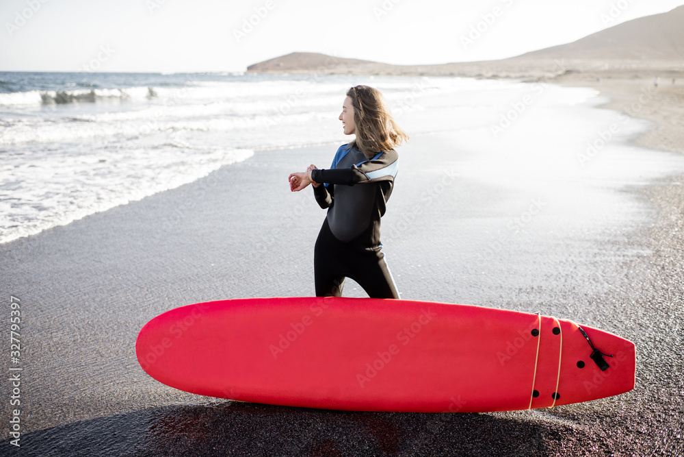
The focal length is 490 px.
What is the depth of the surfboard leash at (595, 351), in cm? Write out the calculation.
Edges: (577, 325), (612, 356)
True size: about 22.8 cm
Size in pixels = sqrt((612 - 577)^2 + (356 - 325)^2) = 47 px
Depth = focal length * true size / size in pixels = 490 * 22.8 / 47 = 237.7 cm
